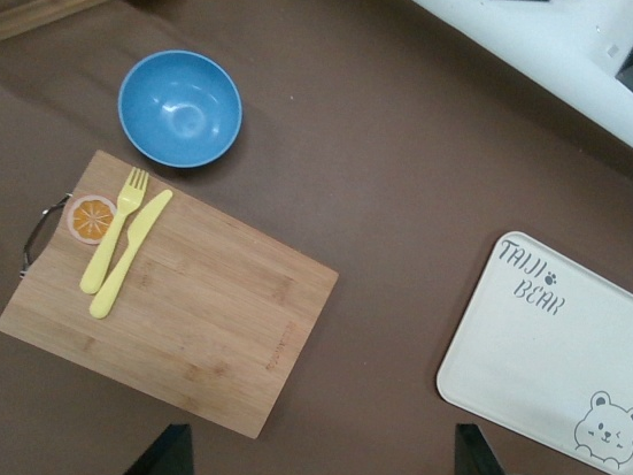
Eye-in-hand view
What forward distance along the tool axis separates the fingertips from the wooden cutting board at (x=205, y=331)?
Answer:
38.1 cm.
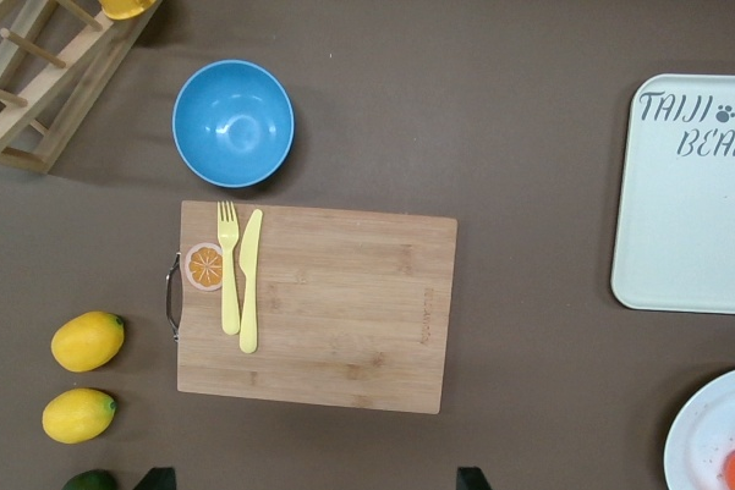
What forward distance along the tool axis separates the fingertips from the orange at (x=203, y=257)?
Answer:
41.1 cm.
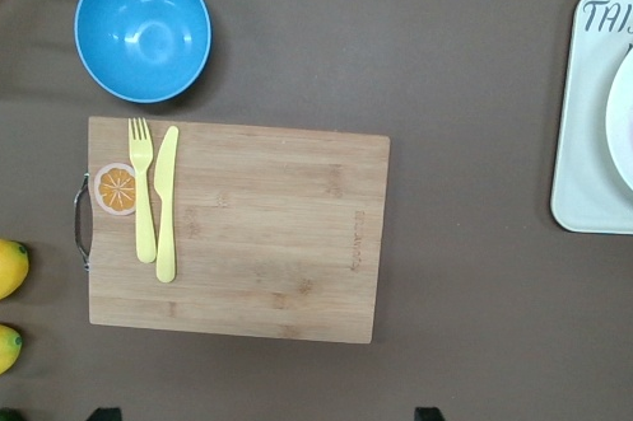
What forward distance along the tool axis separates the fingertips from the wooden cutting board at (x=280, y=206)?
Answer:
38.5 cm.
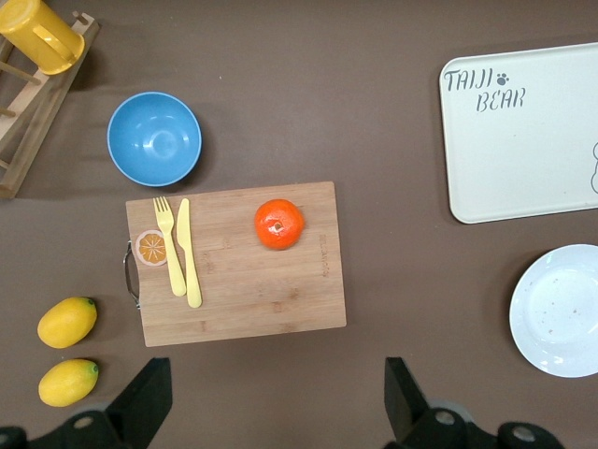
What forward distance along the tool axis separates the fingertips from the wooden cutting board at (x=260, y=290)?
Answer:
41.1 cm.
